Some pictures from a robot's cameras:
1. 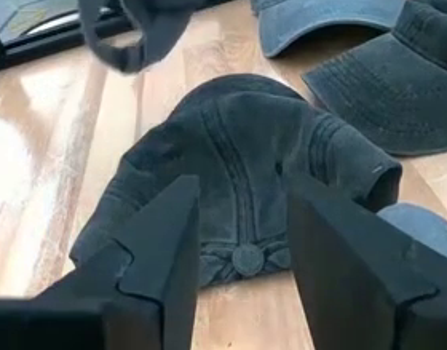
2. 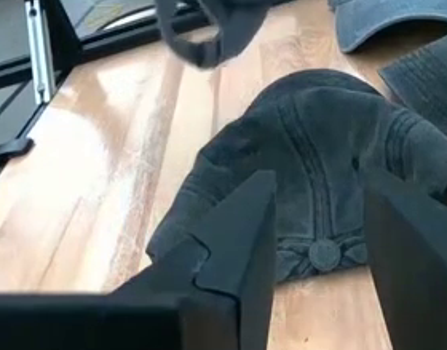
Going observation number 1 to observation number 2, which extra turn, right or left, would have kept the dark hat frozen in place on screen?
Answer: right
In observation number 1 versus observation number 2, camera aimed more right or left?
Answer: right
